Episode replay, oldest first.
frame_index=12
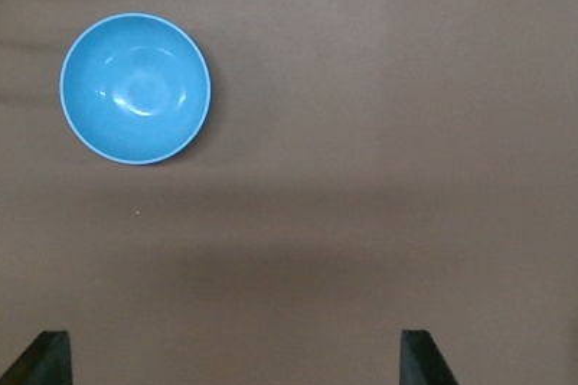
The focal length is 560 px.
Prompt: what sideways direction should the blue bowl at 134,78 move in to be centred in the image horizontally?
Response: right

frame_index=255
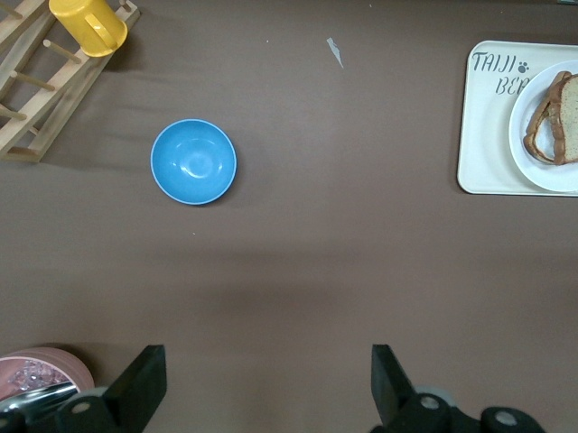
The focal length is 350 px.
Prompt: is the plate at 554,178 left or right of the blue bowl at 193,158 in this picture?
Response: right

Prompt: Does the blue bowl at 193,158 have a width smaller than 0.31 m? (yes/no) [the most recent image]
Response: yes

